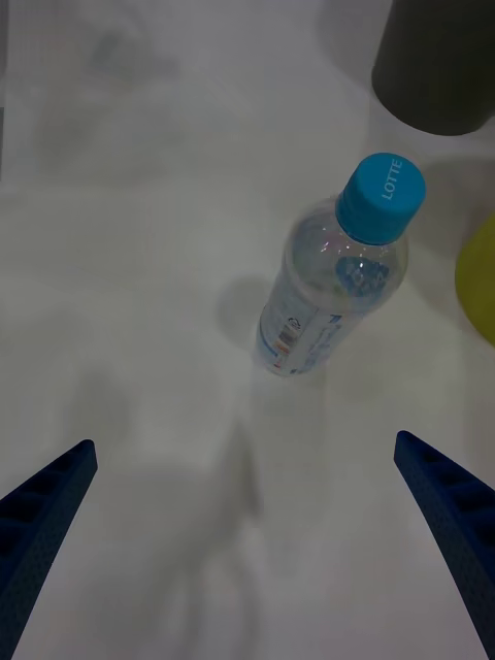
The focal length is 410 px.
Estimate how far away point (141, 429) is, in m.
0.315
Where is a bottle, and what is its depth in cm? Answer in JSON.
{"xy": [344, 260], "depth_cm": 18.6}
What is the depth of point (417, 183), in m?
0.160
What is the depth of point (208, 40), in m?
0.487
